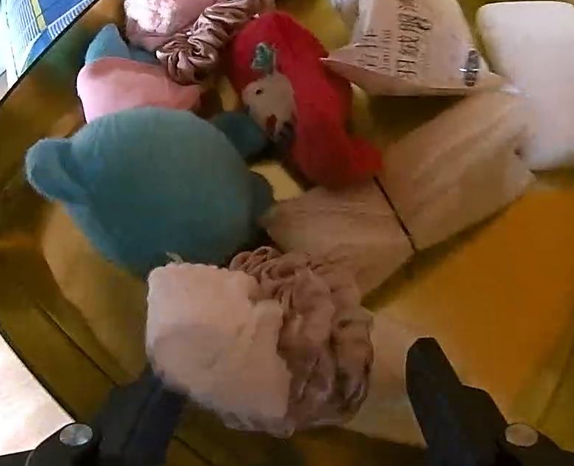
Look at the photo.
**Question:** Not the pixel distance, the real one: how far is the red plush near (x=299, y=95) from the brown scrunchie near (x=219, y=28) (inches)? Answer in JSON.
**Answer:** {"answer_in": 2.3}

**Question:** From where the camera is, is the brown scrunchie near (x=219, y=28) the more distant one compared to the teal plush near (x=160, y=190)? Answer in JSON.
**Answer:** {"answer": true}

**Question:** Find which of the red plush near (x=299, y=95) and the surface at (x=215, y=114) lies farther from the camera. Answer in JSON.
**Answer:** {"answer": "surface at (x=215, y=114)"}

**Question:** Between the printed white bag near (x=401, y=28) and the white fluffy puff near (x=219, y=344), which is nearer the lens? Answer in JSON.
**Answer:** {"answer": "white fluffy puff"}

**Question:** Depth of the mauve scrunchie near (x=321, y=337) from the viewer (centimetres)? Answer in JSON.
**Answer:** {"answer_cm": 11.4}

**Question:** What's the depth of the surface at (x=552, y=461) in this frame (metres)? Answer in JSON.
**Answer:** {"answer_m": 0.063}

